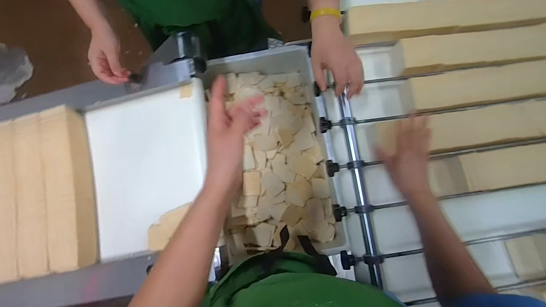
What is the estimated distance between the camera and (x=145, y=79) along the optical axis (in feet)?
2.200

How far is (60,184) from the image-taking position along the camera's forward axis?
60.6 centimetres

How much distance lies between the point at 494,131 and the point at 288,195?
587mm

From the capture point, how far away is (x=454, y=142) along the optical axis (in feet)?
2.846

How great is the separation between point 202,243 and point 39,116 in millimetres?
666

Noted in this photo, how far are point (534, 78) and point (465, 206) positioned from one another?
294mm

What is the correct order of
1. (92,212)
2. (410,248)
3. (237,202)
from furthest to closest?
(237,202) > (92,212) > (410,248)

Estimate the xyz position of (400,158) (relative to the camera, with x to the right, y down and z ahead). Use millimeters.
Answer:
(230, 9, 459)

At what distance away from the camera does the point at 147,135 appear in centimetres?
66.3

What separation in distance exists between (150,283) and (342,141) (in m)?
0.443

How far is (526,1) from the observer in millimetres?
643

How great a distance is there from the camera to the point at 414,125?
492 mm

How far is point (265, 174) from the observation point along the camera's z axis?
81.9 centimetres

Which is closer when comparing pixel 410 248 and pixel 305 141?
pixel 410 248

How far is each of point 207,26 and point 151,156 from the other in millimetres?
384

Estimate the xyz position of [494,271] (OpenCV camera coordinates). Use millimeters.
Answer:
(475, 253, 546)

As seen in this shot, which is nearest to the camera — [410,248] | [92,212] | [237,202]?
[410,248]

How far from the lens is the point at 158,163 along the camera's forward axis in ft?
2.216

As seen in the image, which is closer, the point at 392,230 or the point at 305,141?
the point at 392,230

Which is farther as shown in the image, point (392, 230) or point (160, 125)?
point (160, 125)

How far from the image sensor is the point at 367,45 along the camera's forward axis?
2.143 ft

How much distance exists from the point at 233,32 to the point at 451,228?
73.3 cm

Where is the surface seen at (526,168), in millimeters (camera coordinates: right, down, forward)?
(683, 39, 685)
